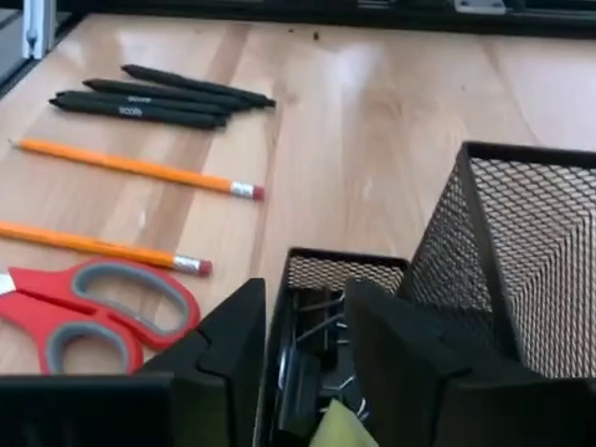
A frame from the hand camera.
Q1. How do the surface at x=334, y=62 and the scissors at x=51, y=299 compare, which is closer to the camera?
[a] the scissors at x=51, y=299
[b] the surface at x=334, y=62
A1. [a]

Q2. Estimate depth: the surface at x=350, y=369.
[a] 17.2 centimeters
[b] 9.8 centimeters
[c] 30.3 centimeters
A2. [a]

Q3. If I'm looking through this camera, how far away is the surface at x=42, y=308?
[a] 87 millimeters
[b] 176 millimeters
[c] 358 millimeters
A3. [b]

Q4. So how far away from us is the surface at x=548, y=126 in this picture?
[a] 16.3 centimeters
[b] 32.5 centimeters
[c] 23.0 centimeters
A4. [b]

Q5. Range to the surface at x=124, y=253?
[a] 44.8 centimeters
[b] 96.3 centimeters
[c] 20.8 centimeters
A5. [c]

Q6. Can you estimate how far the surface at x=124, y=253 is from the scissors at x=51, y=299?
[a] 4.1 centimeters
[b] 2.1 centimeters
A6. [a]

